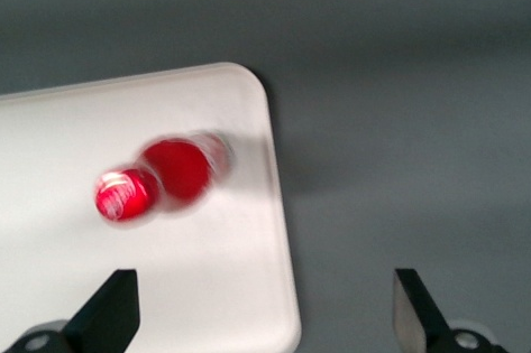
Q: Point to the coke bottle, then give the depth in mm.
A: x=165, y=176, 260 mm
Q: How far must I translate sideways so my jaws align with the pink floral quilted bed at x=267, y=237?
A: pink floral quilted bed not found
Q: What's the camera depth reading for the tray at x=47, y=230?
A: 388 mm
